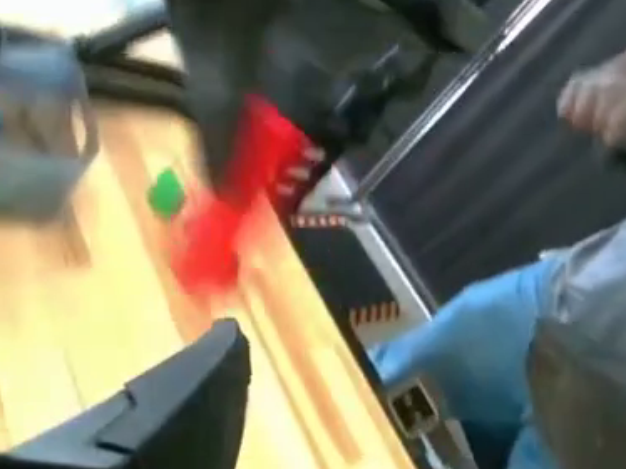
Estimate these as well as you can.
Query: For alignment with the green block at (166, 196), is a left correction of the hand required? (yes/no)
Result: yes
Query: gripper pushed 7 inches where it points... still short of the green block at (166, 196)? (yes/no)
Result: yes
